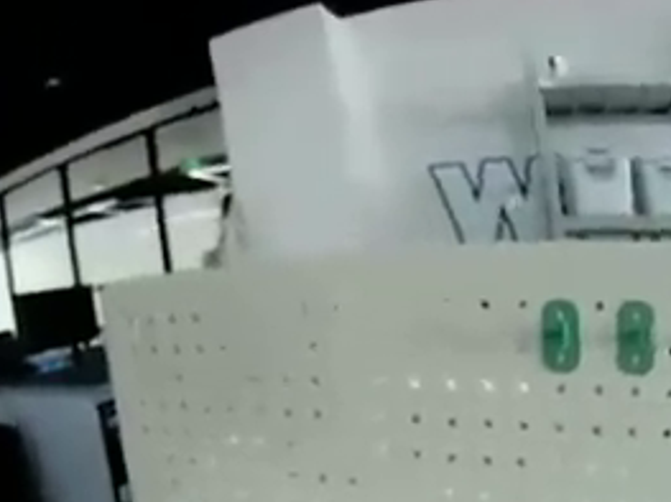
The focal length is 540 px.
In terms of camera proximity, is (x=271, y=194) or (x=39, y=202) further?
(x=39, y=202)

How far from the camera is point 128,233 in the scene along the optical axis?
4199 millimetres

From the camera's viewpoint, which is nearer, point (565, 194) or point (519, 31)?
point (565, 194)

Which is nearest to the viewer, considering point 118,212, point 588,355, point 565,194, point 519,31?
point 588,355

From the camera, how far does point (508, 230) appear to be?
271.9 centimetres

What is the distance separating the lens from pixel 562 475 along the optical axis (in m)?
0.32

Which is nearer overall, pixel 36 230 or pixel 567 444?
pixel 567 444

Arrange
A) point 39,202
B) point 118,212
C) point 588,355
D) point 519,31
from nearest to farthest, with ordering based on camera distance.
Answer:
1. point 588,355
2. point 519,31
3. point 118,212
4. point 39,202

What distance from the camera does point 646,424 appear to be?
30.0 cm

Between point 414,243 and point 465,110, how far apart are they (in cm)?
77.9

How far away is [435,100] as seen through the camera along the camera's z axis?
9.345 feet

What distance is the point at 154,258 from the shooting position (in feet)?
13.46

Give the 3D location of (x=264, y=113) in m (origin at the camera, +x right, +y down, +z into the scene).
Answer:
(-0.353, -0.772, 2.939)

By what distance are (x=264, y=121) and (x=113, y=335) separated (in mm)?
2590

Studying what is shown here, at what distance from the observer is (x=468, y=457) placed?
1.140ft

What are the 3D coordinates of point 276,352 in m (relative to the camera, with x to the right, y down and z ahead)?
(-0.045, 0.078, 0.407)

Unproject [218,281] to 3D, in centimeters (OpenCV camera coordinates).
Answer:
(-9.4, 2.4, 42.7)

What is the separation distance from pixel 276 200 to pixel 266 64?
0.79 m

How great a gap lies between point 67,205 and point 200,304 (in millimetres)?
4549

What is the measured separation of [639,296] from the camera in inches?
12.02

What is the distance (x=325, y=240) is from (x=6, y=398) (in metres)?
1.83

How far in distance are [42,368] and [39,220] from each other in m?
2.50

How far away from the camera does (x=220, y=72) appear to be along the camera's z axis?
3.03m
